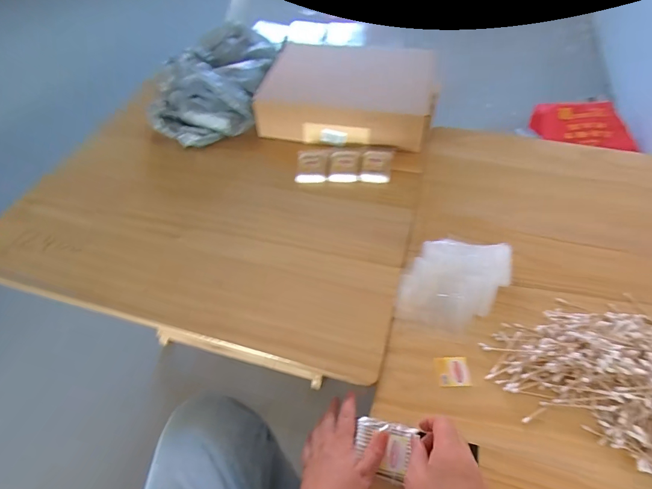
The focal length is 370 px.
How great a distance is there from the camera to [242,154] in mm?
781

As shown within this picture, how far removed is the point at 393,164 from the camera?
0.72 meters

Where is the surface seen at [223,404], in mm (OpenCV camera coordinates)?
(-151, 234, 538)

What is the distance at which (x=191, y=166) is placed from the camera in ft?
2.44

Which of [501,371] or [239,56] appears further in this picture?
[239,56]

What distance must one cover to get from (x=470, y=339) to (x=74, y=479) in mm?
1636

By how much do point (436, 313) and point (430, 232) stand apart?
0.16 meters

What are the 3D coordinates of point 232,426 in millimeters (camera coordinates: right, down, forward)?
(-135, 262, 529)

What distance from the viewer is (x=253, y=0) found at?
105.2 centimetres

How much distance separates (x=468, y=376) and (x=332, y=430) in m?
0.19

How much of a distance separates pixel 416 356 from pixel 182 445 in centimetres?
33.8

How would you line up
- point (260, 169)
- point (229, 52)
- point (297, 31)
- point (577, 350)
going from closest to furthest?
point (577, 350), point (260, 169), point (229, 52), point (297, 31)

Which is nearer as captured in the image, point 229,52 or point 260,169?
point 260,169

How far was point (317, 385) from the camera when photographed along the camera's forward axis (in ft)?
3.09

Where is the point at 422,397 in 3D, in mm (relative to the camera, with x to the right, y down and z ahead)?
(126, 200, 480)

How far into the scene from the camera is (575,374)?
1.519 feet

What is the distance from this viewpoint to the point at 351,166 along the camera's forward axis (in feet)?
2.35

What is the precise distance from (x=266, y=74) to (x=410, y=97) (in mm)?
446

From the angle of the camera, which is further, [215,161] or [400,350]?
[215,161]

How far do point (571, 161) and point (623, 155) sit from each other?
9.2 cm

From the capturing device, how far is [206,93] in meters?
0.76

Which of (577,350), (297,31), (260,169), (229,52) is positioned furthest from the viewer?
(297,31)

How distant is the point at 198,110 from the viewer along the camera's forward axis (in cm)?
74.8
